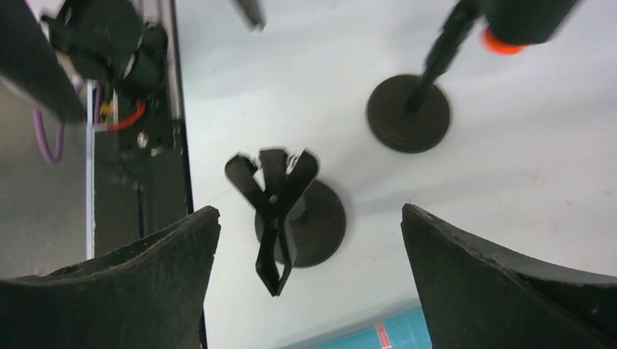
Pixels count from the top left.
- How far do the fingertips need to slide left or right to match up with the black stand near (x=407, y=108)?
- 12.4 cm right, roughly.
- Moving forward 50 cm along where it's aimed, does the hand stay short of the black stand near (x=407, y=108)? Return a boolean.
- false
